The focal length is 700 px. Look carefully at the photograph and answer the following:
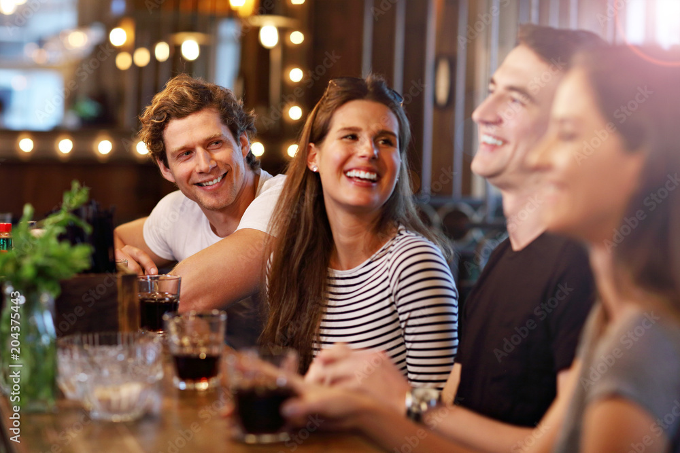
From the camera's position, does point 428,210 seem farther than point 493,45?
Yes

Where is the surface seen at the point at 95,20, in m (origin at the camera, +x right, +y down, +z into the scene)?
(-1.84, -1.55, 5.27)

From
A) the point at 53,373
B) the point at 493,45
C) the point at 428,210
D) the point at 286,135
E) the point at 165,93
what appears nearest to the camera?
the point at 53,373

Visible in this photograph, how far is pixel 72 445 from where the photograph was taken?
89 centimetres

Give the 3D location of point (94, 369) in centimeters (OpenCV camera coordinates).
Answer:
(-36, 21, 103)

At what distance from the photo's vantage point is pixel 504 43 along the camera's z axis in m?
4.76

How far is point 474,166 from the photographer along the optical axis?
1227 millimetres

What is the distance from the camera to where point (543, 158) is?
3.04 ft

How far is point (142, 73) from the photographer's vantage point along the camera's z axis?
206 inches

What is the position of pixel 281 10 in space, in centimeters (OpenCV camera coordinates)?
(-42, -153, 498)

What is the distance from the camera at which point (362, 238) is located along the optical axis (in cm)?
172

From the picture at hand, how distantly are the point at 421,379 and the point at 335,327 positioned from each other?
26 cm

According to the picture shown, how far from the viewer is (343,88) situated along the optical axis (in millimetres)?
1731

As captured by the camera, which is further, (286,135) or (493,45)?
(286,135)

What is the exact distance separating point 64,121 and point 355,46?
2.17m

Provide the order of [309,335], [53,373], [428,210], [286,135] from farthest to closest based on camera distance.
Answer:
[286,135]
[428,210]
[309,335]
[53,373]

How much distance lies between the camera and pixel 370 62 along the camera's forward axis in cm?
484

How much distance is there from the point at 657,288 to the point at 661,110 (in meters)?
0.21

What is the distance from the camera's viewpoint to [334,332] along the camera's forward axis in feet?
5.50

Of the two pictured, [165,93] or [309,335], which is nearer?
[309,335]

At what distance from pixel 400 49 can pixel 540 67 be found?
3789 mm

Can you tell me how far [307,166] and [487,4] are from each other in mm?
3303

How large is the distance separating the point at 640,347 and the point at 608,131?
0.82 ft
